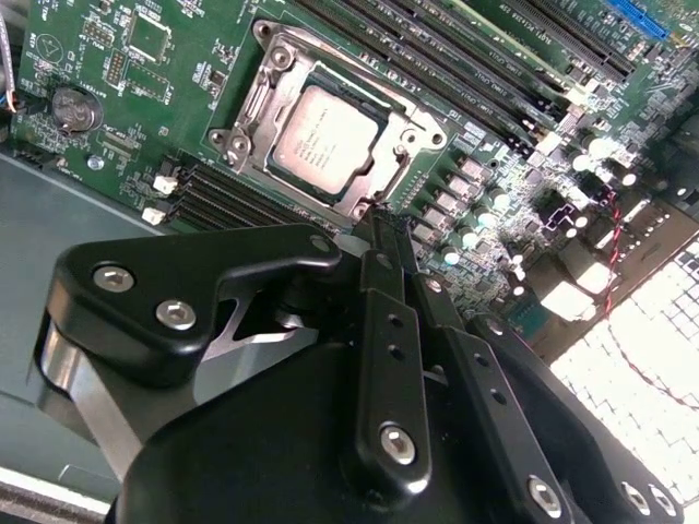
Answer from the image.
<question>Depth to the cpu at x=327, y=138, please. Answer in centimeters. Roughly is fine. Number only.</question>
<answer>21</answer>
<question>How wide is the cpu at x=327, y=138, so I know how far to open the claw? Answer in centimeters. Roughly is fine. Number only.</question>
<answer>4</answer>
